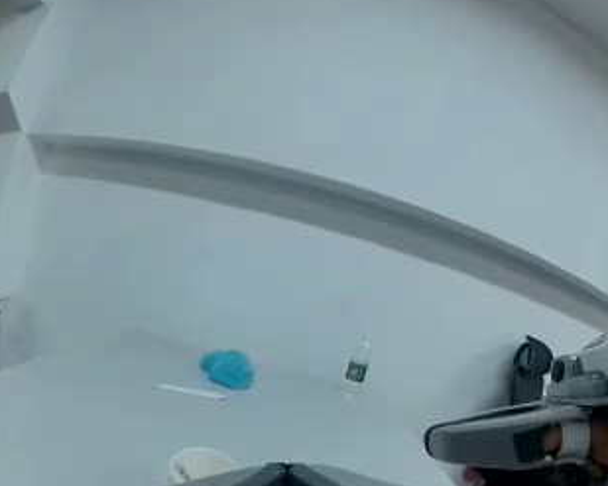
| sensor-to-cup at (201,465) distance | 0.27 m |
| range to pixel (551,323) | 1.22 m |
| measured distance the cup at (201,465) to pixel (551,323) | 1.66 m |
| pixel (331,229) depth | 1.23 m |
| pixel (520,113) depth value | 1.22 m |
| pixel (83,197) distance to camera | 1.21 m |
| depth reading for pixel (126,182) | 1.23 m |
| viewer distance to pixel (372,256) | 1.22 m |
